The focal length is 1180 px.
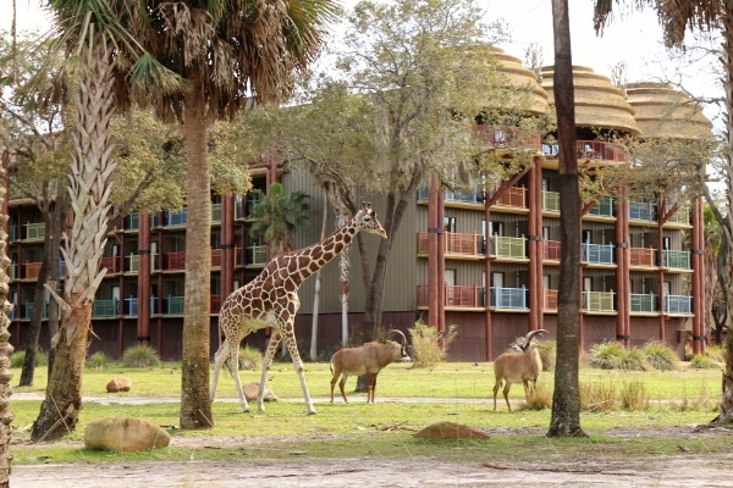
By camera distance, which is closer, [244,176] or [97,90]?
[97,90]

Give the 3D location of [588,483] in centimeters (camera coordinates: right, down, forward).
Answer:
(205, 222, 1089)

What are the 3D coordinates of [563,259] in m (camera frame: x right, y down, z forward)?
(2.55, 0.20, 15.19)

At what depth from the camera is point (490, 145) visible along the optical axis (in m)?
36.9

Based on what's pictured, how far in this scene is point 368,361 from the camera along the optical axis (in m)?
22.3

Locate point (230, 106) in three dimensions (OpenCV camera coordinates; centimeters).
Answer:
(-217, -219, 1877)

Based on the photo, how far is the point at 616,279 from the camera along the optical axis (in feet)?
206

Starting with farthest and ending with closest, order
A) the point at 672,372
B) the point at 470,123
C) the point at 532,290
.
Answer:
1. the point at 532,290
2. the point at 672,372
3. the point at 470,123

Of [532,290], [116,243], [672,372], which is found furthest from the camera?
[116,243]

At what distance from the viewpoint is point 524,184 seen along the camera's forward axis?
60.2m

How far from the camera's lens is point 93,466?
42.5 feet

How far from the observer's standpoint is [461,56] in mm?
31344

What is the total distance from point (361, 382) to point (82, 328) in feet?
40.6

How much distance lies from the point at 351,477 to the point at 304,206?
4677cm

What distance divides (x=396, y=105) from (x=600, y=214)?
33.8m

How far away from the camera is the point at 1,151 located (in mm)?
7344

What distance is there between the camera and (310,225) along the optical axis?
193 ft

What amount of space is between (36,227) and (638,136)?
119 feet

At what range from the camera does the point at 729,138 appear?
1819cm

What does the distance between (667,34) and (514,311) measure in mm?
39586

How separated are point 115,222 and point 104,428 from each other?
21.1m

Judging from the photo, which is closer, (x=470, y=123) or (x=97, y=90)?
(x=97, y=90)
